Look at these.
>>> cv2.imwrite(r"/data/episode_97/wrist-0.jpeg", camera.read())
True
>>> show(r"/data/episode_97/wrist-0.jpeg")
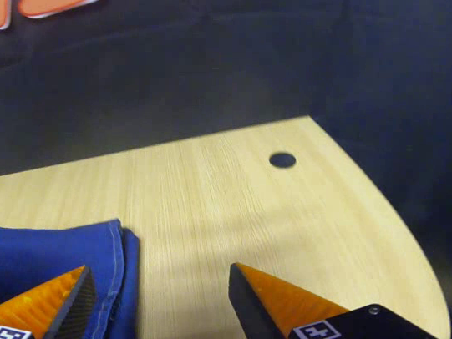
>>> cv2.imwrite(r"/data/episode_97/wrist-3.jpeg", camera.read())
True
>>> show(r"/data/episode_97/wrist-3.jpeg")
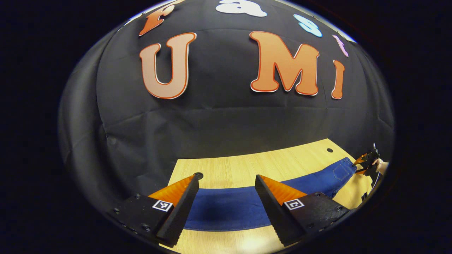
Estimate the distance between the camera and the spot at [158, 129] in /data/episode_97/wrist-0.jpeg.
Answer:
22.9 inches
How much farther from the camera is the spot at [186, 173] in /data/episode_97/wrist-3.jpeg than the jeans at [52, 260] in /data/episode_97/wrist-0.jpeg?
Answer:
5.5 inches
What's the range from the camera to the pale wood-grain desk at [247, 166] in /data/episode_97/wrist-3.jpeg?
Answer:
19.2 inches
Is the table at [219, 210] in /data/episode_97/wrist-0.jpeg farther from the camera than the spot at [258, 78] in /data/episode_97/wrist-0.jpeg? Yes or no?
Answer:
no
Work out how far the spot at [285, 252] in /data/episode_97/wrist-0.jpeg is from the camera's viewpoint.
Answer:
14.6 inches
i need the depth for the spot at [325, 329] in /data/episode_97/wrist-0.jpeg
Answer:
3.0 inches
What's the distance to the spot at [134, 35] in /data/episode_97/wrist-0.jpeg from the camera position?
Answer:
15.7 inches
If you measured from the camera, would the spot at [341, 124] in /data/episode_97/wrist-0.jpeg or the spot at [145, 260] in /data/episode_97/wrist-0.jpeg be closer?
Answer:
the spot at [145, 260] in /data/episode_97/wrist-0.jpeg
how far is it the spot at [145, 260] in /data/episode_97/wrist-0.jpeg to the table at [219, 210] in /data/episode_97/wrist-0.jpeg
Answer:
5.9 inches
